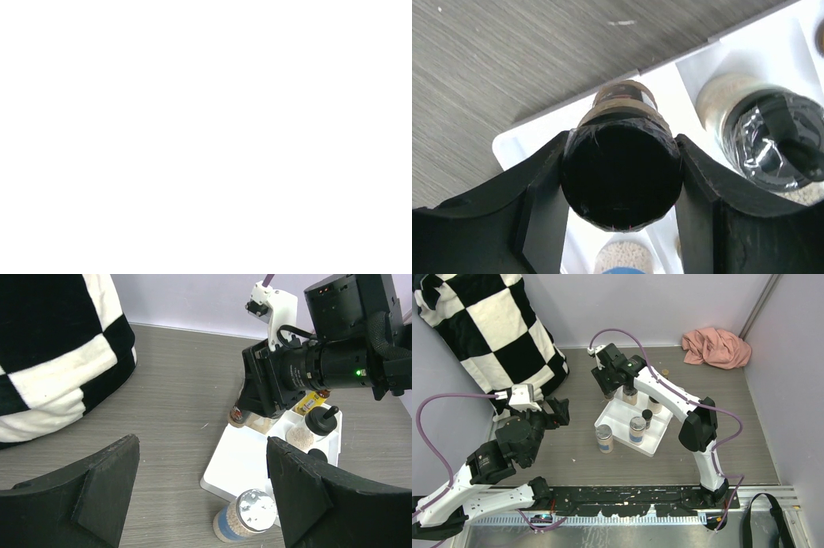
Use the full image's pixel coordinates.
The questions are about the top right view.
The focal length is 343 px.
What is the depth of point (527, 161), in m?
0.104
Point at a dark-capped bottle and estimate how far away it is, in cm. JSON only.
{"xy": [621, 175], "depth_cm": 11.1}
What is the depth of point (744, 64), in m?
0.304
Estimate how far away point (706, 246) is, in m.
0.082
